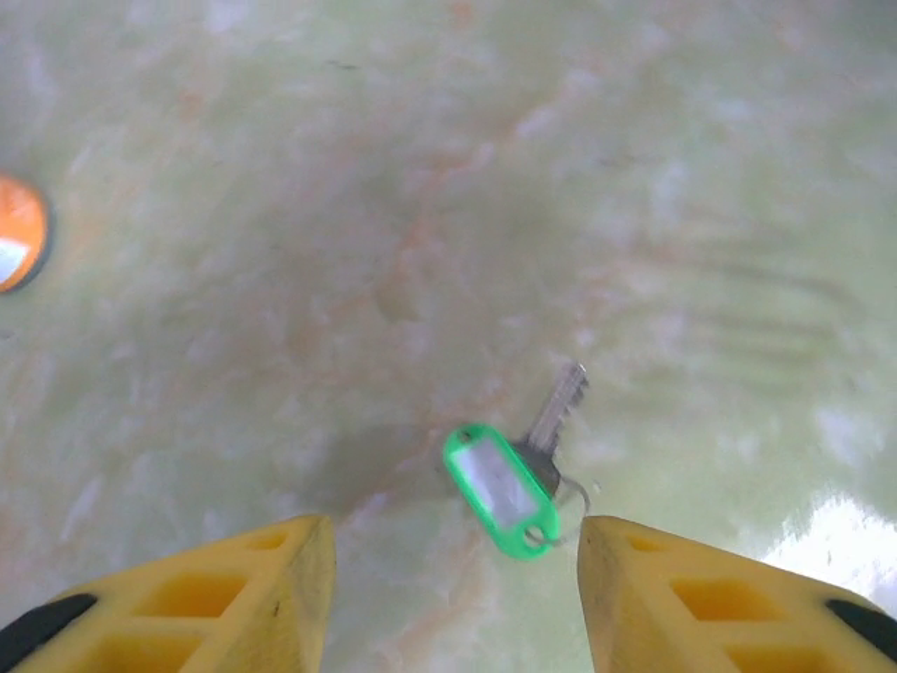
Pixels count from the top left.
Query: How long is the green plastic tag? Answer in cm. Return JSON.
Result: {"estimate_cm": 4.8}
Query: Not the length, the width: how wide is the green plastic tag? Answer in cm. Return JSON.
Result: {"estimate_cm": 2.2}
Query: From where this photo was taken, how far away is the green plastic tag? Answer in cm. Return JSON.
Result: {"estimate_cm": 18.2}
